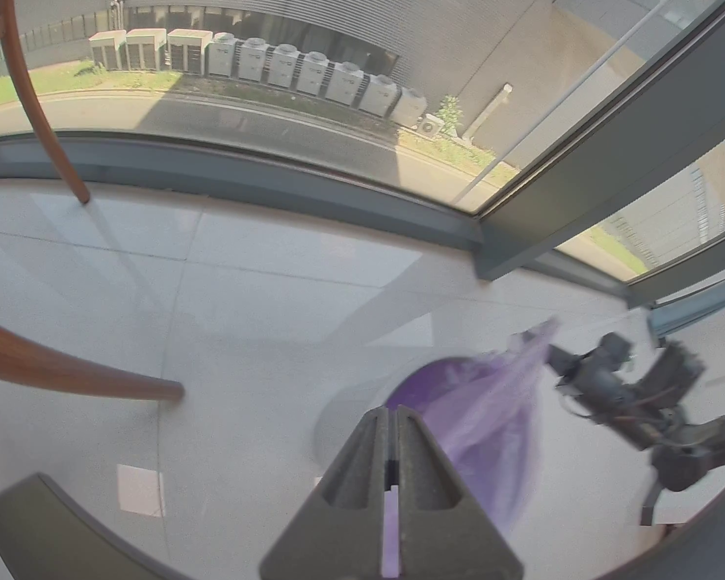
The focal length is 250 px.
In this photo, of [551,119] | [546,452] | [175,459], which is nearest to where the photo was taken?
[175,459]

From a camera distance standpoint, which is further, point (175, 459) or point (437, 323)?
point (437, 323)

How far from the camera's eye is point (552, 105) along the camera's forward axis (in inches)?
12.93

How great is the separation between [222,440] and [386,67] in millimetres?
617

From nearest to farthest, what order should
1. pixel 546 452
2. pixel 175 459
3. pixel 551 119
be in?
pixel 175 459, pixel 551 119, pixel 546 452

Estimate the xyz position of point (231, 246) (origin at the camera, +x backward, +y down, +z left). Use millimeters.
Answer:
(-422, -76, 232)

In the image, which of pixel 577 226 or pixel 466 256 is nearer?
pixel 577 226

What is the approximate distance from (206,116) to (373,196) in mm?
365

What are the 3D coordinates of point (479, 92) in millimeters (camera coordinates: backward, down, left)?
(-340, -341, -195)

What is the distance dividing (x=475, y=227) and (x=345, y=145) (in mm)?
387

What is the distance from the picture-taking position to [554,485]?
49.4 cm

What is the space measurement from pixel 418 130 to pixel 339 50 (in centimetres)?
20.2

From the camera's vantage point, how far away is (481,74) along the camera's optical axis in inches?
12.15

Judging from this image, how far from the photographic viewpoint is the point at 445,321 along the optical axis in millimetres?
536

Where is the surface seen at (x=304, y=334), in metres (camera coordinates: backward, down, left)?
(-0.419, 0.075, 0.097)

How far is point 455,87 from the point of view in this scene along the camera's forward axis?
33.7cm

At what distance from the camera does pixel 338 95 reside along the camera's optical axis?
1.193 ft

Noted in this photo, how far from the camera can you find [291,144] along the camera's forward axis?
447 mm

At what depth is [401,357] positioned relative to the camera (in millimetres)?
470

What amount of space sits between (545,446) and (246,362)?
0.76 metres

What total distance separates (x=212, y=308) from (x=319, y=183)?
301mm

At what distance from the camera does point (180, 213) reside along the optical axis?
40.2 centimetres

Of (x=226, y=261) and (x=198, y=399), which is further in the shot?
(x=226, y=261)
